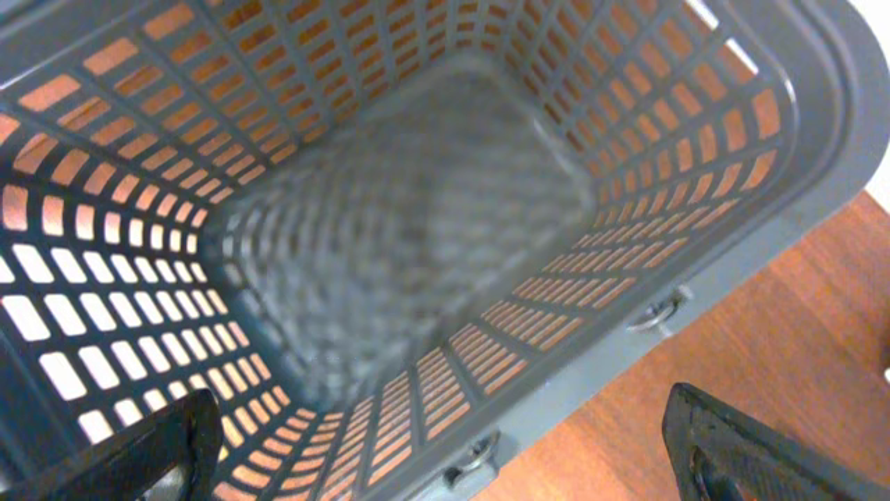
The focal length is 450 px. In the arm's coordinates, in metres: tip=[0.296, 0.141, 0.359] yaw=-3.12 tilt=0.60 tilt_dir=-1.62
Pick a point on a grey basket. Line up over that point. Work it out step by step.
Grey basket: at (526, 169)
Going straight down, the gripper lands at: (427, 337)
Error right in the picture: about 0.099 m
Error up in the picture: about 0.170 m
Picture right, in the arm's axes = (cos(yaw), sin(yaw)) = (cos(-3.12), sin(-3.12)) = (-1.000, -0.022)
Picture up, in the arm's axes = (-sin(yaw), cos(yaw)) = (0.022, -1.000)
Move = error right * picture right + error up * picture up = 0.099 * (-1.000, -0.022) + 0.170 * (0.022, -1.000) = (-0.095, -0.172) m
New position = tip + move = (0.296, 0.141) + (-0.095, -0.172) = (0.201, -0.031) m
Length of the move = sqrt((-0.095)^2 + (-0.172)^2) = 0.196 m
Already lined up (within 0.02 m)? 0.196 >= 0.02, so no
